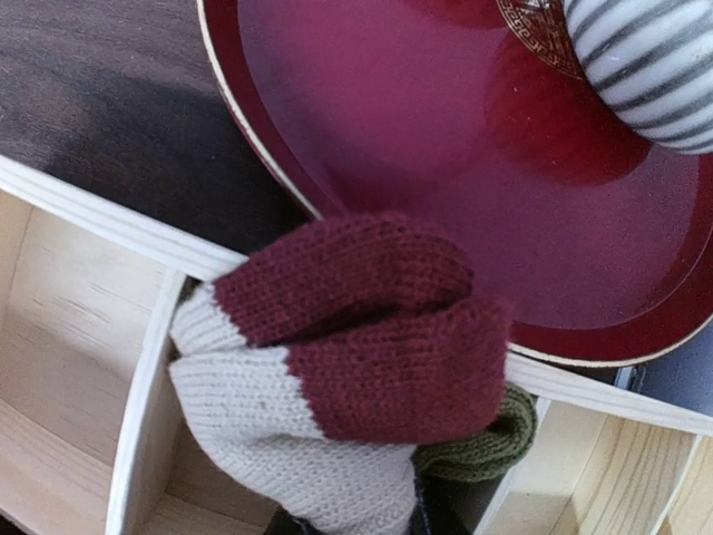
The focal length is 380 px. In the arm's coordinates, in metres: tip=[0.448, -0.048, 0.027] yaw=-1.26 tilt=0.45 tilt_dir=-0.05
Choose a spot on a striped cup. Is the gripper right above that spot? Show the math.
Striped cup: pixel (644, 50)
Going straight down, the gripper lands at: (355, 435)
Offset right in the picture ≈ 0.089 m
Offset up in the picture ≈ 0.123 m
Picture right, in the arm's axes = (cos(yaw), sin(yaw)) = (cos(-1.26), sin(-1.26)) = (0.306, -0.952)
Picture up, in the arm's axes = (-sin(yaw), cos(yaw)) = (0.952, 0.306)
Move = offset right × picture right + offset up × picture up = 0.089 × (0.306, -0.952) + 0.123 × (0.952, 0.306) = (0.144, -0.047) m
Goal = tip + move = (0.448, -0.048) + (0.144, -0.047) = (0.592, -0.095) m
Length of the move = √(0.144² + (-0.047)²) = 0.151 m
Lined up (within 0.02 m)? 0.151 ≥ 0.02, so no
